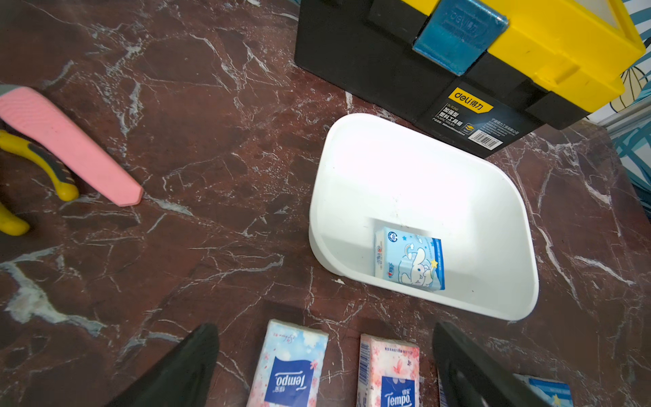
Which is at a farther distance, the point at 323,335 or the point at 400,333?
the point at 400,333

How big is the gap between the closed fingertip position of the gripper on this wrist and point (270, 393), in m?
0.12

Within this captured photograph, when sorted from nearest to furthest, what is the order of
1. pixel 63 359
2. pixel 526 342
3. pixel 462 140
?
pixel 63 359, pixel 526 342, pixel 462 140

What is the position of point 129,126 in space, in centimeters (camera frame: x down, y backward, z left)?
(-7.4, -23.8, 20.4)

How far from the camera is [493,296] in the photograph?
0.780 feet

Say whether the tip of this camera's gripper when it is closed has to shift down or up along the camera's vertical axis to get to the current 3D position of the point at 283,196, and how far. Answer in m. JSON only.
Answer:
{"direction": "up", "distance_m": 0.056}

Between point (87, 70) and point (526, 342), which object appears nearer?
point (87, 70)

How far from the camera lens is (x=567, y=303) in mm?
321

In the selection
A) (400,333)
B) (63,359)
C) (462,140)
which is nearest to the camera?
(63,359)

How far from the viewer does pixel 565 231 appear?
372 millimetres

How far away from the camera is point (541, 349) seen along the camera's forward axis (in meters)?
0.28

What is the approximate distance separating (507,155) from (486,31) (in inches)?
10.15

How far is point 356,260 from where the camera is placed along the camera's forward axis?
0.821 ft

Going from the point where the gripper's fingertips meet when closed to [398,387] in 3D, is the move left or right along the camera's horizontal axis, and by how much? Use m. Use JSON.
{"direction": "right", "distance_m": 0.063}

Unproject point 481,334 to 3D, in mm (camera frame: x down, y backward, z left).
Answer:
(146, -267, -184)

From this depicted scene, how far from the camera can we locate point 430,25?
22.6 cm

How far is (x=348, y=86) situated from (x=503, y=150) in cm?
29.9

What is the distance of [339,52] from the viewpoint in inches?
11.39

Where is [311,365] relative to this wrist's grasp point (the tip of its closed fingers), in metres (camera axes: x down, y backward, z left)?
(0.072, -0.088, 0.011)

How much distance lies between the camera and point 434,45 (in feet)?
0.79

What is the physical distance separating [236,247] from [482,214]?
0.30 metres

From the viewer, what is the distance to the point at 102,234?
199 mm

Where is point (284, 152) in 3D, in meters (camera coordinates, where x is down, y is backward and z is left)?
(-0.057, -0.278, 0.049)

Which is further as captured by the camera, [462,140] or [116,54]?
[462,140]

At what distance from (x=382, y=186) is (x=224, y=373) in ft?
0.80

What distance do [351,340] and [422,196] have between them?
19.1cm

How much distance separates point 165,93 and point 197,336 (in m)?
0.28
